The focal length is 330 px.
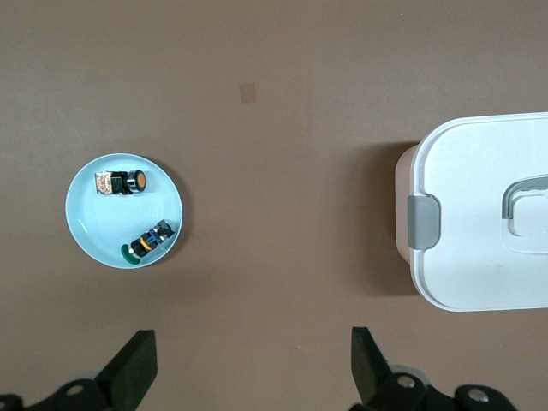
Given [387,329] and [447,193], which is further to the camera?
[387,329]

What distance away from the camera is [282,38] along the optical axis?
0.51 meters

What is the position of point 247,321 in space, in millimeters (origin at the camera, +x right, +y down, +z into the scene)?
(-50, 193, 570)

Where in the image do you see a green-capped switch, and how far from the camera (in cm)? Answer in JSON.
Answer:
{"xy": [147, 241], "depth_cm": 51.0}

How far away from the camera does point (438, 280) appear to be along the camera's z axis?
15.68 inches

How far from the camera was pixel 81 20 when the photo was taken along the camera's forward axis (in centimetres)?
50.4

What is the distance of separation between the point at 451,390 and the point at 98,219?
26.87 inches

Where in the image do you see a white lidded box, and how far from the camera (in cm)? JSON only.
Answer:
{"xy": [479, 223], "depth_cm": 39.0}

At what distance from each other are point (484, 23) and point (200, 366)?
72.7cm

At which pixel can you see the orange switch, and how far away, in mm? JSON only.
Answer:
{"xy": [124, 182], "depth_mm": 508}

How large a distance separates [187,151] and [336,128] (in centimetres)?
24.1

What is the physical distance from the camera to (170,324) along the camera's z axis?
570 millimetres

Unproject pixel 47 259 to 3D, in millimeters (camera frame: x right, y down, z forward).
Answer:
(-385, 85, 553)

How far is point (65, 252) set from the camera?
551 millimetres

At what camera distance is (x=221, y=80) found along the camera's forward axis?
517mm

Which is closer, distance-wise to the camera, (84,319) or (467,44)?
(467,44)

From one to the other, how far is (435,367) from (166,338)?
477 mm

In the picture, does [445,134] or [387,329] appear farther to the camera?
[387,329]

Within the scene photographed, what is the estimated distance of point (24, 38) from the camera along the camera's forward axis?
1.662 ft

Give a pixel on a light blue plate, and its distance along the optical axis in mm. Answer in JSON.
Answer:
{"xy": [92, 224], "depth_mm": 541}

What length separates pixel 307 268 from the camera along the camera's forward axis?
558 millimetres
